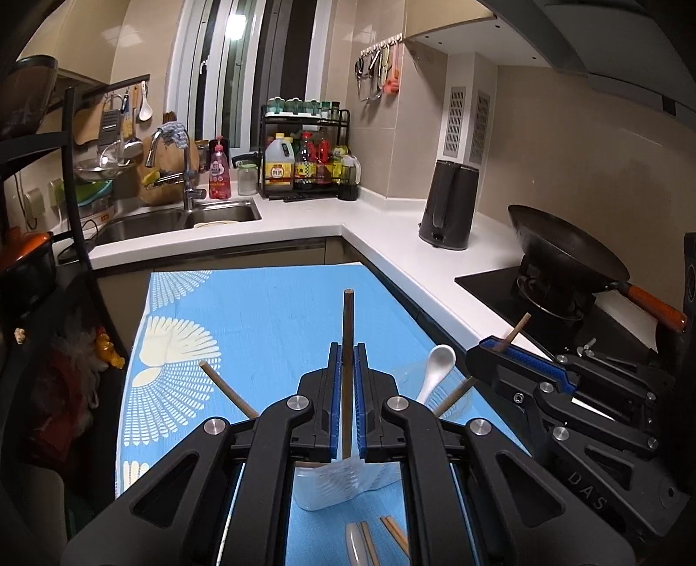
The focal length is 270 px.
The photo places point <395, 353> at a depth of 0.419 metres.
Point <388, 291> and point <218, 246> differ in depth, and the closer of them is point <388, 291>.
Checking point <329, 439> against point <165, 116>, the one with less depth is point <329, 439>.
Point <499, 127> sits 0.781 metres from the camera.
